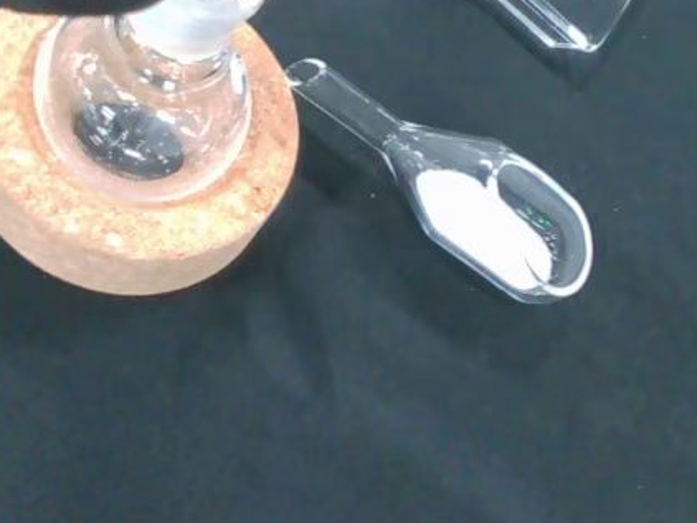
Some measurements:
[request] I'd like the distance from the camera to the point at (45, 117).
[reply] It's 0.240 metres away.
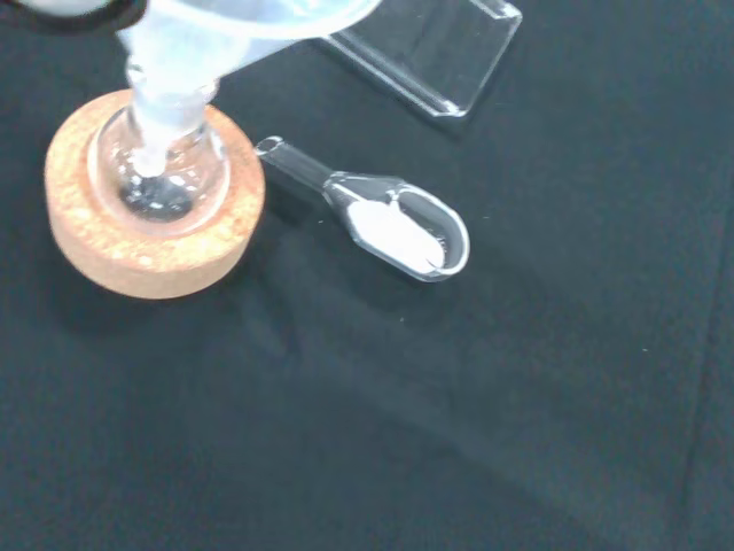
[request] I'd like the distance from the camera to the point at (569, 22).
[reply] It's 0.437 metres away.
